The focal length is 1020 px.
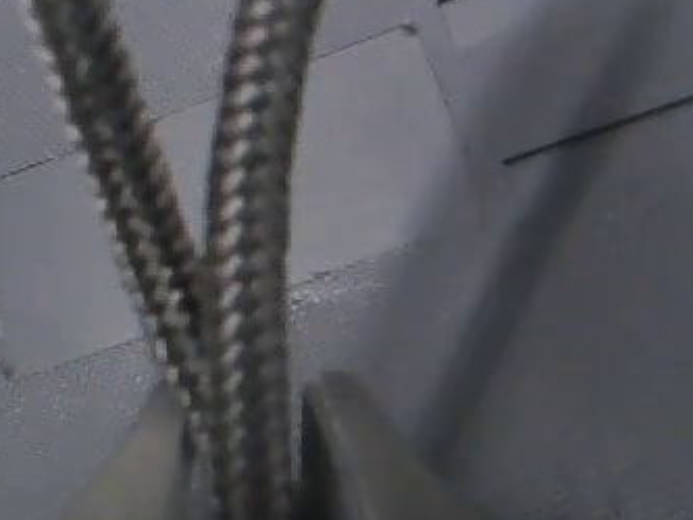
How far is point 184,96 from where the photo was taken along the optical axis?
0.689ft

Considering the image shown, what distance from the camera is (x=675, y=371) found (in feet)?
0.570

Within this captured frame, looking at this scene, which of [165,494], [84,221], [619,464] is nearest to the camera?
[165,494]

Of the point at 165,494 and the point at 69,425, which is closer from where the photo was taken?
the point at 165,494

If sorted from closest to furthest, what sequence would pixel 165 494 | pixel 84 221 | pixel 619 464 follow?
1. pixel 165 494
2. pixel 619 464
3. pixel 84 221

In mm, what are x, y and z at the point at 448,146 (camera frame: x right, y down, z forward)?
(19, -22, 196)

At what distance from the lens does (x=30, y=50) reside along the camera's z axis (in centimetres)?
22.8

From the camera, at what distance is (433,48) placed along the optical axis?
203 mm

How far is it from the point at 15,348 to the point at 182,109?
59 millimetres

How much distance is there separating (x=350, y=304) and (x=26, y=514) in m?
0.071

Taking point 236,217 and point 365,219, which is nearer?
point 236,217

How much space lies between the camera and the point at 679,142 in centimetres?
18.7

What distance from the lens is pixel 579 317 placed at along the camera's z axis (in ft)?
0.592

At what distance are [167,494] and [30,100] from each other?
15.5 cm

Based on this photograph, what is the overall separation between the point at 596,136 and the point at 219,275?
0.378ft

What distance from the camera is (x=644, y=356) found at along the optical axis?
0.576ft

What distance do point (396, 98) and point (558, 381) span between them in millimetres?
63

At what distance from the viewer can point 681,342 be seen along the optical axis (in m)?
0.175

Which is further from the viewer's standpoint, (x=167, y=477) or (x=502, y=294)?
(x=502, y=294)

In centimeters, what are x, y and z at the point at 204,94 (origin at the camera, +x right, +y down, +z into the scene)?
(-2.9, -3.4, 20.9)

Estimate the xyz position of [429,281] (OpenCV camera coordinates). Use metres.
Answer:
(0.015, 0.004, 0.188)

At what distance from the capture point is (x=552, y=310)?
0.597 feet
